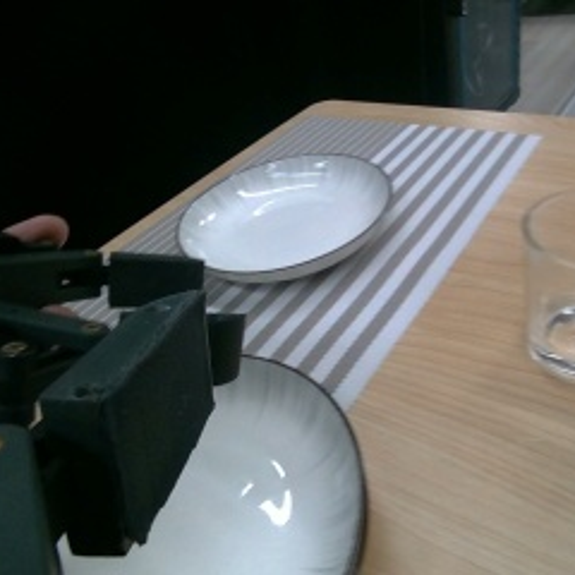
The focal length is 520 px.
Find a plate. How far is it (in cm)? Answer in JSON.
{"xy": [286, 216], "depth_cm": 47.6}
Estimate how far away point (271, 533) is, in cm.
23.8
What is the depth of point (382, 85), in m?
1.482
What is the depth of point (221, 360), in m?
0.167
